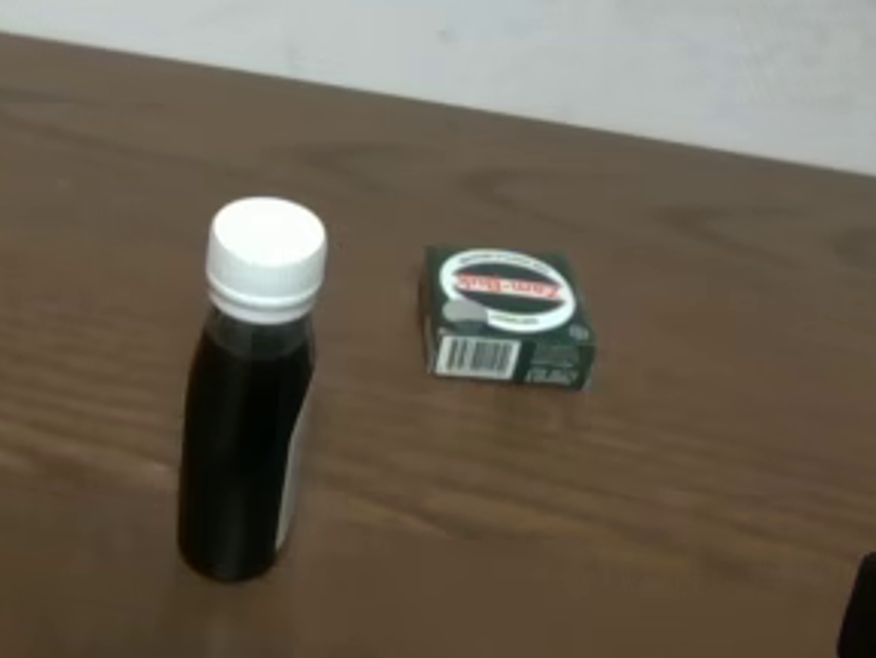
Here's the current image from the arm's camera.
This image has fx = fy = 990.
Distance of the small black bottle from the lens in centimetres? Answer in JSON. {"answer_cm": 26.3}
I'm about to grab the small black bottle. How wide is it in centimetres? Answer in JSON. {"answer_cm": 3.2}
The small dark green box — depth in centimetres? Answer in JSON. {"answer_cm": 38.6}
